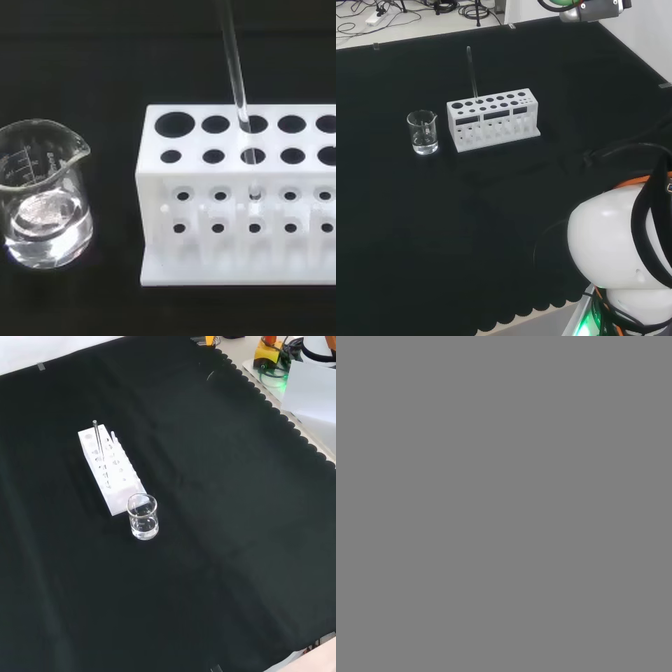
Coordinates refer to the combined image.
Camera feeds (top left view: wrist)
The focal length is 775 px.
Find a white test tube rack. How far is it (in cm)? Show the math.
Position in the image: (296, 203)
Opposite edges: (298, 105), (298, 283)
Apparent size = 283 − 105 = 178 px
Physical size ≈ 13.2 cm
Depth = focal length × physical size ÷ apparent size = 775 × 13.2 ÷ 178 = 57.5 cm
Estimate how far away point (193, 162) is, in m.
0.550
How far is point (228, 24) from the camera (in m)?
0.508
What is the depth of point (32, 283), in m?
0.579
